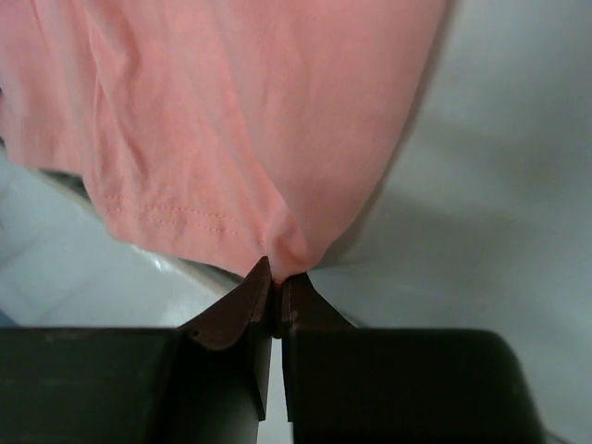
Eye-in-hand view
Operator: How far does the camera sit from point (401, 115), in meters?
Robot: 0.091 m.
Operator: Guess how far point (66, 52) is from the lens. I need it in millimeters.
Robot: 152 mm.
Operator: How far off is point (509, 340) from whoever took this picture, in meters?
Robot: 0.119 m.
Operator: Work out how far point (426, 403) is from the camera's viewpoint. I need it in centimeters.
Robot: 3.0 cm.
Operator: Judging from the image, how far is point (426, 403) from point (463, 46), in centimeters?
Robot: 7.4 cm.
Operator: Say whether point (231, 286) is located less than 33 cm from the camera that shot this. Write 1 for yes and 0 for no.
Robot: 1
